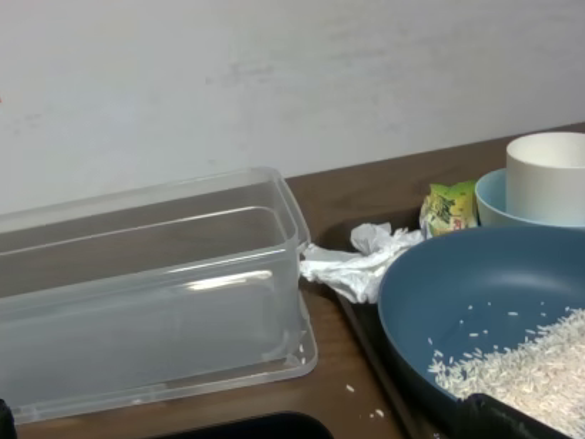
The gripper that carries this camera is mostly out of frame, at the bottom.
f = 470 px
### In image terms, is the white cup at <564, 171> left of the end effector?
no

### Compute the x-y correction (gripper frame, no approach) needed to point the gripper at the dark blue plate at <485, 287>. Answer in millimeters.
right: 192 millimeters and down: 101 millimeters

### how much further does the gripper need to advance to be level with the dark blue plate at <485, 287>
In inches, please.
approx. 9 inches

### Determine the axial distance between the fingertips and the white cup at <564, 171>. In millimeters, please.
approx. 254 millimeters

